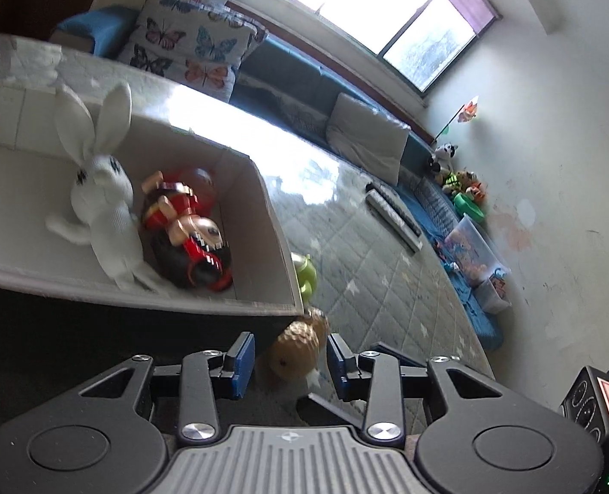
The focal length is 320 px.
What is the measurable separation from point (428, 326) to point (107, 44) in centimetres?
144.2

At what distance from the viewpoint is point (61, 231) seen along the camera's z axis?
185 mm

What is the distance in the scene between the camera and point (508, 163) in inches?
78.09

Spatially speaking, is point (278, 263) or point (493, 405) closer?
point (493, 405)

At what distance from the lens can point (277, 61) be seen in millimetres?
1623

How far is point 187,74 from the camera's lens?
1.247m

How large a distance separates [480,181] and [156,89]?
2363 mm

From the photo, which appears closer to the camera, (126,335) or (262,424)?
(126,335)

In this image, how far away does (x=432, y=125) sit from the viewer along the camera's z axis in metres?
2.681

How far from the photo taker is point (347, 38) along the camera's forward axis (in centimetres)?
220.3

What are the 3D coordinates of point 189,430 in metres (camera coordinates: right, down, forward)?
(-0.025, 0.040, 0.059)

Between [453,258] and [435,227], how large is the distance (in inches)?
11.97

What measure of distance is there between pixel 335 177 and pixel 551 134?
7.105 feet

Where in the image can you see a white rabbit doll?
(103, 189)

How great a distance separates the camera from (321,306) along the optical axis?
1.082 feet

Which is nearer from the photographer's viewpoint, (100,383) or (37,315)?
(100,383)

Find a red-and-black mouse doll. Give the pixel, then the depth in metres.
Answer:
(191, 228), 0.204 metres

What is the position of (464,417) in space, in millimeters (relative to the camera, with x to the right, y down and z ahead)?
(38, 39, 60)

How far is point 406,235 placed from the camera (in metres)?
0.620
